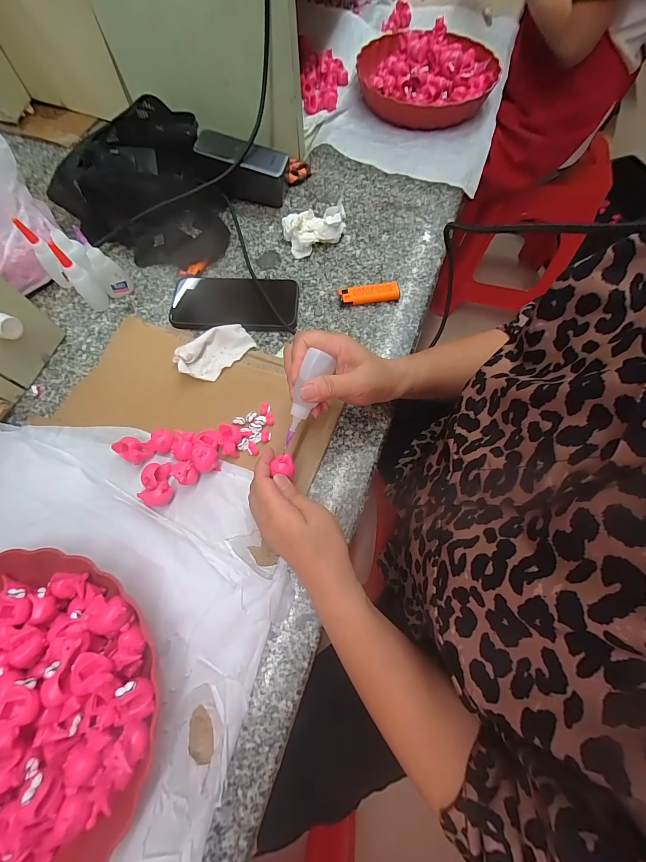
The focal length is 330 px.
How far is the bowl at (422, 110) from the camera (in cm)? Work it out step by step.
Edge pixels: (356, 69), (501, 69)
Real size ≈ 26.3 cm
Size in pixels = 501 − 356 = 145 px
Distance from the camera = focal length × real size / size in pixels = 330 × 26.3 / 145 = 59.9 cm
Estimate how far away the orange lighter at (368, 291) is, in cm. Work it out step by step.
Edge pixels: (338, 297), (400, 290)
Real size ≈ 8.2 cm
Size in pixels = √((400 − 338)² + (297 − 290)²) = 62 px
Distance from the camera = focal length × real size / size in pixels = 330 × 8.2 / 62 = 43.6 cm
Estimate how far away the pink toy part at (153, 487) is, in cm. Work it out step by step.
Edge pixels: (155, 462), (155, 507)
Real size ≈ 4.5 cm
Size in pixels = 507 − 462 = 45 px
Distance from the camera = focal length × real size / size in pixels = 330 × 4.5 / 45 = 33.0 cm
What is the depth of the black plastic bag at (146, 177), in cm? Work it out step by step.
Edge pixels: (47, 194), (221, 194)
Real size ≈ 25.1 cm
Size in pixels = 221 − 47 = 174 px
Distance from the camera = focal length × real size / size in pixels = 330 × 25.1 / 174 = 47.6 cm
